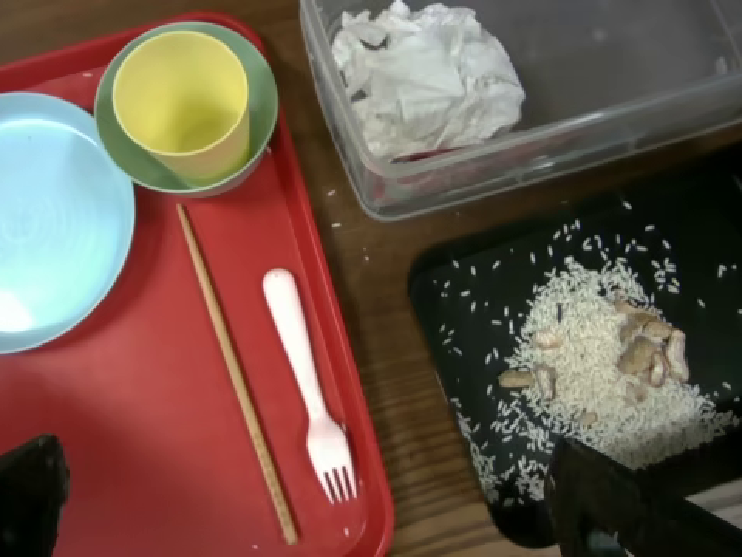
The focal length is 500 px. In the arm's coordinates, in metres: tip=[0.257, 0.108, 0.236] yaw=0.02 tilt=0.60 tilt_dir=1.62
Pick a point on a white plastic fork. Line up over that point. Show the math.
White plastic fork: pixel (330, 454)
Spot straight below the gripper: (313, 394)
Error right in the picture ≈ 0.010 m
Error up in the picture ≈ -0.037 m
Picture right, in the arm's axes = (cos(yaw), sin(yaw)) = (cos(0.02), sin(0.02)) = (1.000, 0.020)
Picture up, in the arm's axes = (-sin(yaw), cos(yaw)) = (-0.020, 1.000)
Move = error right × picture right + error up × picture up = 0.010 × (1.000, 0.020) + (-0.037) × (-0.020, 1.000) = (0.011, -0.037) m
Target = tip + move = (0.257, 0.108) + (0.011, -0.037) = (0.268, 0.071) m
Length of the move = √(0.011² + (-0.037)²) = 0.039 m
Lined up to begin with (within 0.02 m)? 0.039 ≥ 0.02, so no
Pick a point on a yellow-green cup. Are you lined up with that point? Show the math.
Yellow-green cup: pixel (181, 84)
Spot straight below the gripper: (313, 394)
Error right in the picture ≈ -0.078 m
Error up in the picture ≈ 0.182 m
Picture right, in the arm's axes = (cos(yaw), sin(yaw)) = (cos(0.02), sin(0.02)) = (1.000, 0.020)
Picture up, in the arm's axes = (-sin(yaw), cos(yaw)) = (-0.020, 1.000)
Move = error right × picture right + error up × picture up = -0.078 × (1.000, 0.020) + 0.182 × (-0.020, 1.000) = (-0.082, 0.180) m
Target = tip + move = (0.257, 0.108) + (-0.082, 0.180) = (0.175, 0.288) m
Length of the move = √((-0.082)² + 0.180²) = 0.198 m
Lined up (within 0.02 m)? 0.198 ≥ 0.02, so no
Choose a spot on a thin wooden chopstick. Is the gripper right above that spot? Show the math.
Thin wooden chopstick: pixel (285, 517)
Spot straight below the gripper: (313, 394)
Error right in the picture ≈ -0.019 m
Error up in the picture ≈ -0.078 m
Picture right, in the arm's axes = (cos(yaw), sin(yaw)) = (cos(0.02), sin(0.02)) = (1.000, 0.020)
Picture up, in the arm's axes = (-sin(yaw), cos(yaw)) = (-0.020, 1.000)
Move = error right × picture right + error up × picture up = -0.019 × (1.000, 0.020) + (-0.078) × (-0.020, 1.000) = (-0.017, -0.078) m
Target = tip + move = (0.257, 0.108) + (-0.017, -0.078) = (0.240, 0.030) m
Length of the move = √((-0.017)² + (-0.078)²) = 0.080 m
Lined up (within 0.02 m)? 0.080 ≥ 0.02, so no
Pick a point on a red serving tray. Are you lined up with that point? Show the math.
Red serving tray: pixel (122, 387)
Spot straight below the gripper: (313, 394)
Error right in the picture ≈ -0.130 m
Error up in the picture ≈ 0.003 m
Picture right, in the arm's axes = (cos(yaw), sin(yaw)) = (cos(0.02), sin(0.02)) = (1.000, 0.020)
Picture up, in the arm's axes = (-sin(yaw), cos(yaw)) = (-0.020, 1.000)
Move = error right × picture right + error up × picture up = -0.130 × (1.000, 0.020) + 0.003 × (-0.020, 1.000) = (-0.130, 0.000) m
Target = tip + move = (0.257, 0.108) + (-0.130, 0.000) = (0.127, 0.108) m
Length of the move = √((-0.130)² + 0.000²) = 0.130 m
Lined up (within 0.02 m)? 0.130 ≥ 0.02, so no
